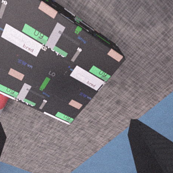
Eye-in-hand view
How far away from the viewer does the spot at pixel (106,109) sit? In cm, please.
24.8cm.
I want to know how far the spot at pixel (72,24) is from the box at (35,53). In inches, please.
I get 1.7in.
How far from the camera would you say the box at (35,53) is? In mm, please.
The camera is 145mm from the box at (35,53).
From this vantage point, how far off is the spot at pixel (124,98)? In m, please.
Around 0.237m.
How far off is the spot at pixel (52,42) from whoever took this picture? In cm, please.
That's 14.1cm.
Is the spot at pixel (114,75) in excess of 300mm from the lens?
No.
